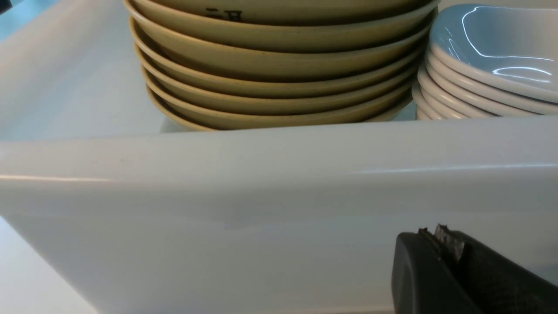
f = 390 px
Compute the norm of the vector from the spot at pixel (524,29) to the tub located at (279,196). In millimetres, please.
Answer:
Roughly 219 millimetres
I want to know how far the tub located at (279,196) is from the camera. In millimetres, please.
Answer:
Roughly 125 millimetres
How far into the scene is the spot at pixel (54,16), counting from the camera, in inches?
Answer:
Roughly 10 inches
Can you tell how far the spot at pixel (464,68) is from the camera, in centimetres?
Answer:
Roughly 20 centimetres
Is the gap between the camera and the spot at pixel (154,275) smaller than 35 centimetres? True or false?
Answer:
True
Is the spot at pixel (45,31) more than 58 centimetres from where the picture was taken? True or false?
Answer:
False
